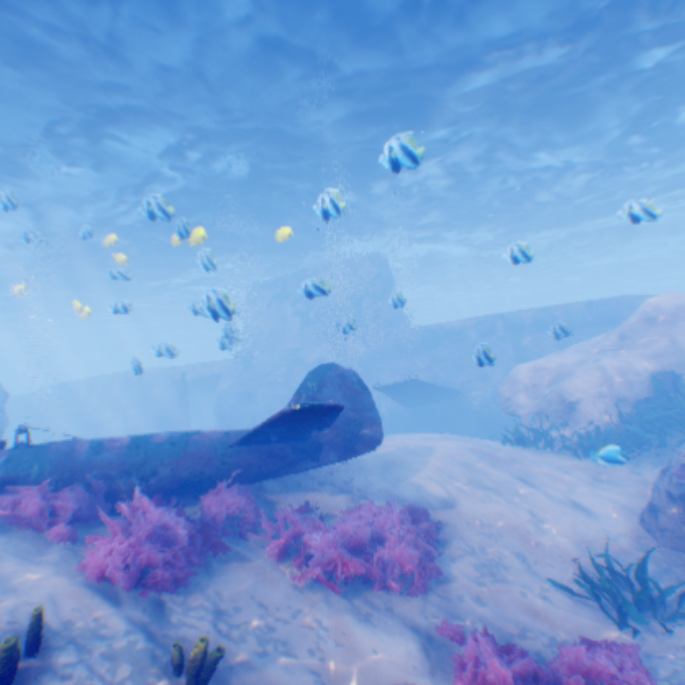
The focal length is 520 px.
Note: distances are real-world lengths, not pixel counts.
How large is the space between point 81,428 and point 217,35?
2443cm

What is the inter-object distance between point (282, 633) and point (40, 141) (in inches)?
687

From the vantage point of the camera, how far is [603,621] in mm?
7977

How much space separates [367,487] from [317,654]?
13.8ft

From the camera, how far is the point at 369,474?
10.8m

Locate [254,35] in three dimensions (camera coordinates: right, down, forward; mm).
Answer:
(-2174, -7606, 13109)

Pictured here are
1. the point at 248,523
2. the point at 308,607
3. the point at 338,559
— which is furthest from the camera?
the point at 248,523

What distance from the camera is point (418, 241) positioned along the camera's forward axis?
34.5 meters

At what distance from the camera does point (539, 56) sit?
1513 centimetres

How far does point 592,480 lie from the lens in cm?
1244

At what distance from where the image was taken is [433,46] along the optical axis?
1422 centimetres

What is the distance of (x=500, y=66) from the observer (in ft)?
50.6

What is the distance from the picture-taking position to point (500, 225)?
32401 mm

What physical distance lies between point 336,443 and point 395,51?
10.9m

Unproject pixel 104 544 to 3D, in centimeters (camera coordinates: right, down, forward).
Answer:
(-295, 250, 643)

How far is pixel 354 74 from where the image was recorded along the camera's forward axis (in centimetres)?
1517

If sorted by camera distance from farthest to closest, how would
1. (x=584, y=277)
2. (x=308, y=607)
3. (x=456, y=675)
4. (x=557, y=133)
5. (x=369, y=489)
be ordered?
(x=584, y=277), (x=557, y=133), (x=369, y=489), (x=308, y=607), (x=456, y=675)

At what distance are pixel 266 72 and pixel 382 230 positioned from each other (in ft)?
55.9

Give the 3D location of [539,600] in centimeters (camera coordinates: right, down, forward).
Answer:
(316, 413, 833)

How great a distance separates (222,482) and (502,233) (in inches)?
1182

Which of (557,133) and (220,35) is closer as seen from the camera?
(220,35)

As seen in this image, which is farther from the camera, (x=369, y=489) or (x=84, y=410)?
(x=84, y=410)

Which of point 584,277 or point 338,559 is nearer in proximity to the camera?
point 338,559
